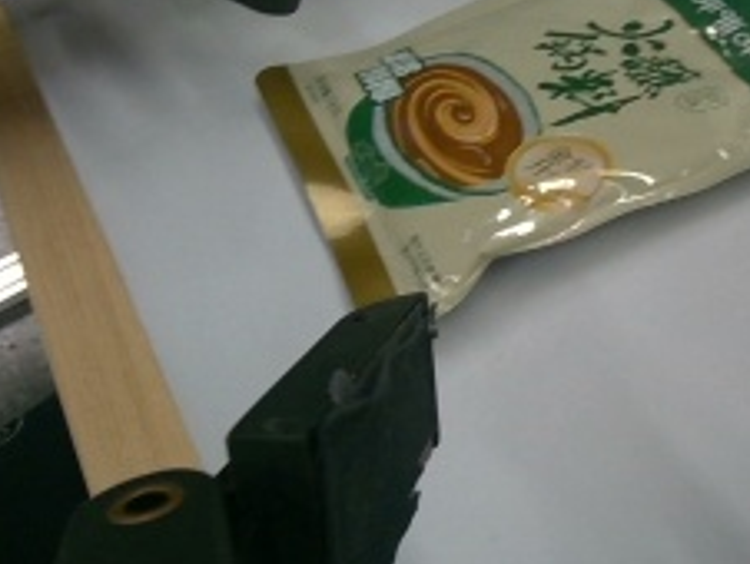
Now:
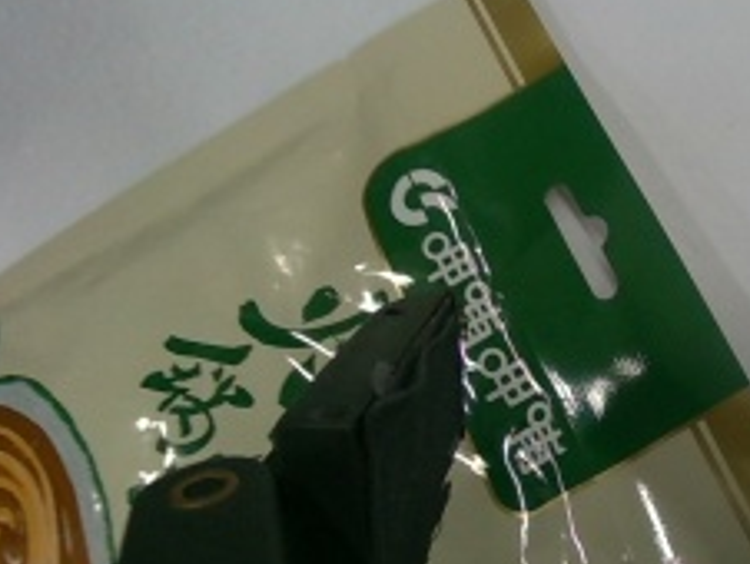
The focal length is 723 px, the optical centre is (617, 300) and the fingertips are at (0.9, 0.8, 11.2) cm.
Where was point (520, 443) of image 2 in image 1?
out of view
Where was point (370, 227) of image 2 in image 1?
out of view
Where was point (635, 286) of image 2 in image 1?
out of view
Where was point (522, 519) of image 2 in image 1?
out of view
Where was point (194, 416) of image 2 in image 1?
[572, 57]
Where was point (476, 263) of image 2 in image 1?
[724, 3]
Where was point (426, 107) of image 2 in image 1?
out of view
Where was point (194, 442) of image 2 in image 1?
[575, 66]
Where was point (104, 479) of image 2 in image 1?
[520, 82]
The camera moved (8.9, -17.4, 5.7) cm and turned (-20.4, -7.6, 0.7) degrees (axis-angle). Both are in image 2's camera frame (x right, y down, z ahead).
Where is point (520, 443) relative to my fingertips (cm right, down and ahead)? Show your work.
Match in image 1: out of view, so can't triangulate
Depth by eye ≈ 12.3 cm
Right of the camera = (x − centre x) × depth / focal length = (520 − 617) × 12.3 / 723 = -1.7 cm
Down from the camera = (y − centre y) × depth / focal length = (443 − 300) × 12.3 / 723 = 2.4 cm
From the fingertips = (right, down, depth) − fingertips = (-1.7, 2.4, 12.3) − (0.9, 0.8, 11.2) = (-2.6, 1.6, 1.1) cm
Is that point where the fingertips would close? no
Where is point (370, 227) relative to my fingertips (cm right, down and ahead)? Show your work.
Match in image 1: out of view, so can't triangulate
Depth by eye ≈ 13.8 cm
Right of the camera = (x − centre x) × depth / focal length = (370 − 617) × 13.8 / 723 = -4.7 cm
Down from the camera = (y − centre y) × depth / focal length = (227 − 300) × 13.8 / 723 = -1.4 cm
From the fingertips = (right, down, depth) − fingertips = (-4.7, -1.4, 13.8) − (0.9, 0.8, 11.2) = (-5.6, -2.2, 2.6) cm
Is that point where the fingertips would close? no
